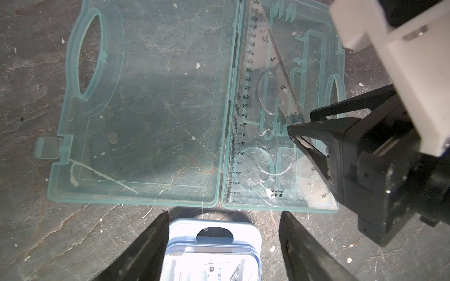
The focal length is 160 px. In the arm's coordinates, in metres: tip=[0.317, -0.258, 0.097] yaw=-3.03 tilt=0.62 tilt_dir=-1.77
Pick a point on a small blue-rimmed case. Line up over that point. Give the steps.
Small blue-rimmed case: at (214, 250)
Spot straight below the gripper: (209, 192)
Error right in the picture ≈ 0.003 m
Error up in the picture ≈ -0.047 m
Picture right, in the arm's axes = (cos(yaw), sin(yaw)) = (cos(-3.03), sin(-3.03)) = (-0.994, -0.111)
Picture up, in the arm's axes = (-sin(yaw), cos(yaw)) = (0.111, -0.994)
Move = error right × picture right + error up × picture up = 0.003 × (-0.994, -0.111) + (-0.047) × (0.111, -0.994) = (-0.008, 0.046) m
Goal = tip + move = (0.317, -0.258) + (-0.008, 0.046) = (0.309, -0.212) m
Distance to move = √((-0.008)² + 0.046²) = 0.047 m
Lined up to begin with (within 0.02 m)? 0.047 ≥ 0.02, so no
